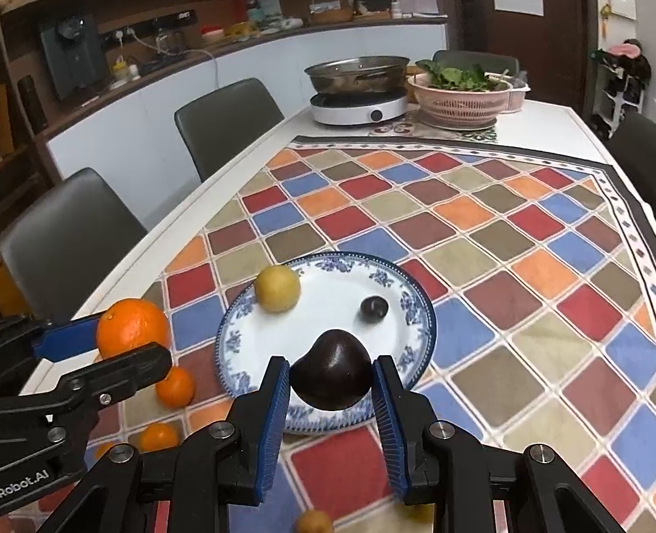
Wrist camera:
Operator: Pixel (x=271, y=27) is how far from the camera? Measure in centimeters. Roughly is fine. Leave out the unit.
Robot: 177
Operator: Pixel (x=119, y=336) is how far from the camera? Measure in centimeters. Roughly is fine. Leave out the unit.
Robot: 13
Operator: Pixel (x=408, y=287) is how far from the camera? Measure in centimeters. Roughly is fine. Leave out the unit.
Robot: 35
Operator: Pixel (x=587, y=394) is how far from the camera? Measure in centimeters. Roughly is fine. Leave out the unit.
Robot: 23
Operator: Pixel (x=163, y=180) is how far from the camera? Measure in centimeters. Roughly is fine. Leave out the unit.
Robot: 111
